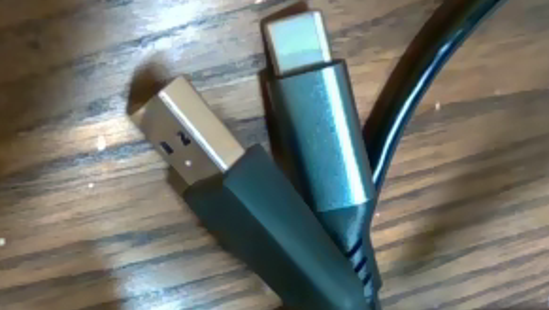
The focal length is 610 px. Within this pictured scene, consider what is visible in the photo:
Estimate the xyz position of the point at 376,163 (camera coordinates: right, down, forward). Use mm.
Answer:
(16, 2, 99)

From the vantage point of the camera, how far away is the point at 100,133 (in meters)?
0.084

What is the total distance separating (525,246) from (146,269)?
0.255 ft

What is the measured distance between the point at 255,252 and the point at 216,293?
20mm

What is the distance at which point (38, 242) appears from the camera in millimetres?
85

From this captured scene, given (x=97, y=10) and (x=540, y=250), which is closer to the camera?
(x=97, y=10)

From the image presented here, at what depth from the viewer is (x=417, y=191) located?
0.357 feet

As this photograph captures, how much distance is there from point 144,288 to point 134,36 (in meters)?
0.039

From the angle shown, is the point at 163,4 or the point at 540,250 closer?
the point at 163,4

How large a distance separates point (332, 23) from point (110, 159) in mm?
38

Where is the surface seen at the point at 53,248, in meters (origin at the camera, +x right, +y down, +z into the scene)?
(-0.032, 0.013, 0.086)

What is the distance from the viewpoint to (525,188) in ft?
0.391

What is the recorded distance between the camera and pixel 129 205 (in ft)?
0.291

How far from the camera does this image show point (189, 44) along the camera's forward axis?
3.32 inches

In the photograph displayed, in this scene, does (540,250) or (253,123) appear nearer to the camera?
(253,123)

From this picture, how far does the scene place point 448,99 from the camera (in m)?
0.104

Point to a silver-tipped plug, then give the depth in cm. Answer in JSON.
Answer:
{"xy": [182, 127], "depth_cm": 7.9}

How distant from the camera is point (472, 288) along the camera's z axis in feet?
0.405

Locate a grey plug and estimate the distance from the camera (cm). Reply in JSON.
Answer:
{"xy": [314, 104], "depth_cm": 8.7}
